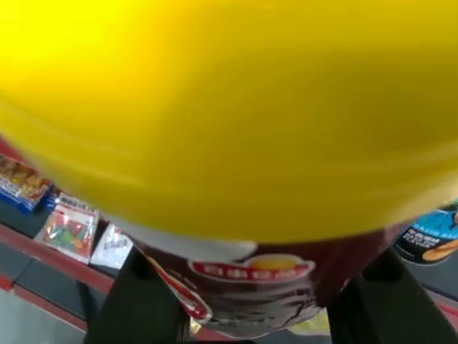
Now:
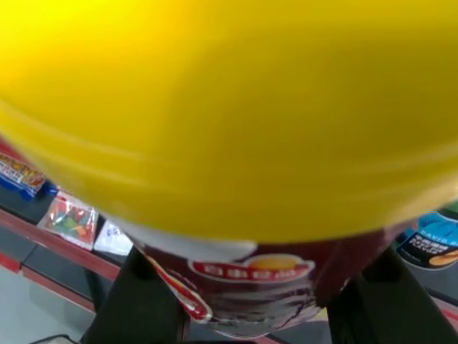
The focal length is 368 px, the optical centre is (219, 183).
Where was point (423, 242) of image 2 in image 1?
[416, 236]
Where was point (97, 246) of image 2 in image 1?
[93, 260]
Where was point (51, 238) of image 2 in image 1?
[47, 251]
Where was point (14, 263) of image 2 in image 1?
[6, 281]
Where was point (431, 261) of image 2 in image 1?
[425, 255]
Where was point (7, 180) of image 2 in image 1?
[5, 194]
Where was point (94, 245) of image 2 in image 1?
[91, 259]
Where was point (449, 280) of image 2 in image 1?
[442, 275]
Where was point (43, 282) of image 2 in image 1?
[35, 301]
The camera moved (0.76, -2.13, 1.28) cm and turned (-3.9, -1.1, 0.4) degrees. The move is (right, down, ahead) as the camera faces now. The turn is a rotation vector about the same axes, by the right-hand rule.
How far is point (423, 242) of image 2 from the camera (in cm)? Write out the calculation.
Match in image 1: (416, 236)
Lens distortion: small
With the camera's turn undone = (416, 236) rotated by (3.9, 1.1, -0.4) degrees = (424, 210)
Disparity in y = 210 - 242 = -32 px
Pixels from centre = 210 - 183 = 27 px
Depth = (focal length * move down - pixels from centre * move ahead) / disparity = (368 * (-2.13) - 27 * 1.28) / (-32) = (-783.84 - 34.56) / (-32) = -818.4 / (-32) = 25.6 cm
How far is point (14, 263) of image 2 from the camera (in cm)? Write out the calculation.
Match in image 1: (6, 281)
Lens distortion: small
With the camera's turn undone = (6, 281) rotated by (3.9, 1.1, -0.4) degrees = (19, 255)
Disparity in y = 255 - 263 = -8 px, too small to triangulate
Estimated depth: about 112.1 cm
